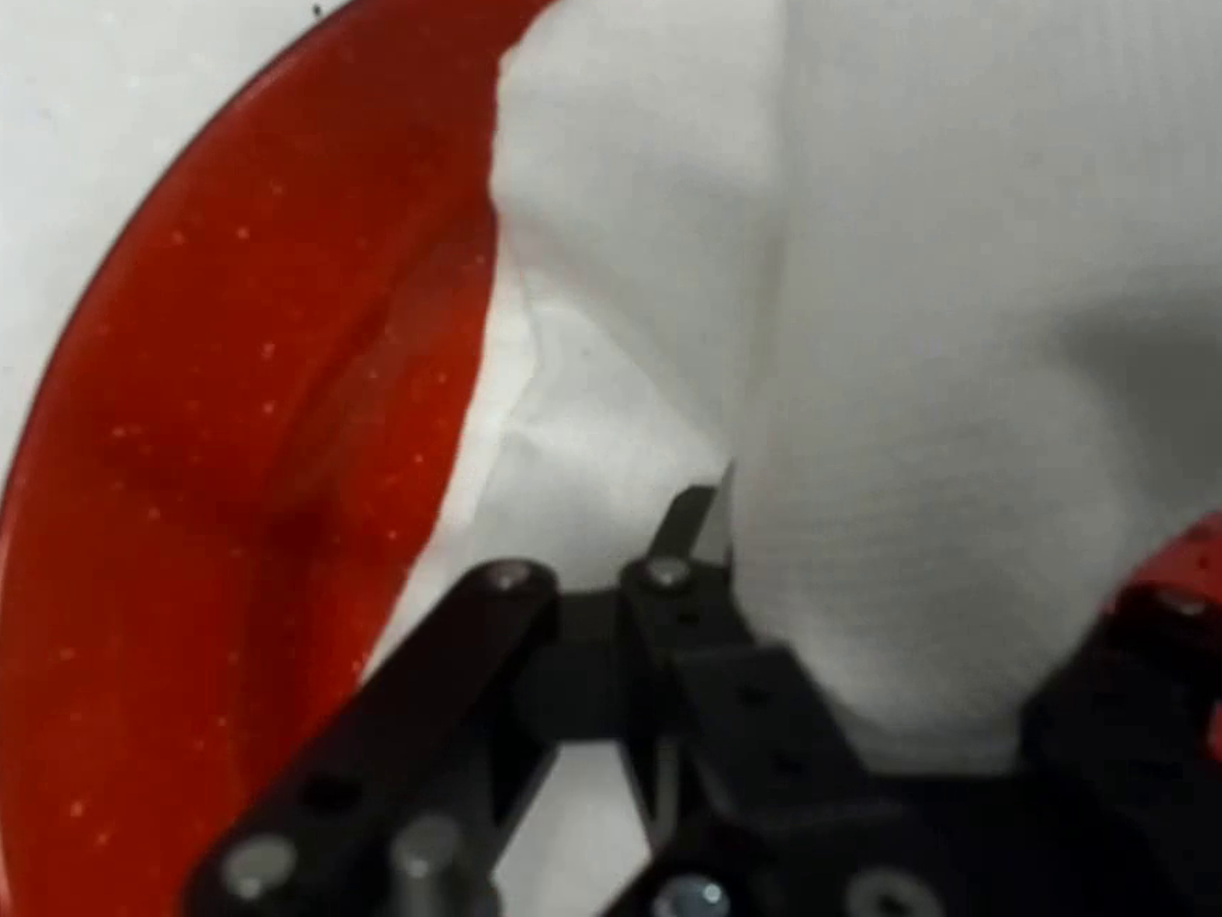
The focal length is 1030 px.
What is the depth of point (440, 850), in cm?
8.6
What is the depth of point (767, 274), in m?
0.13
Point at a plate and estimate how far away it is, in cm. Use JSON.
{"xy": [176, 468], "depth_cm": 16.1}
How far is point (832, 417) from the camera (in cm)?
10.9
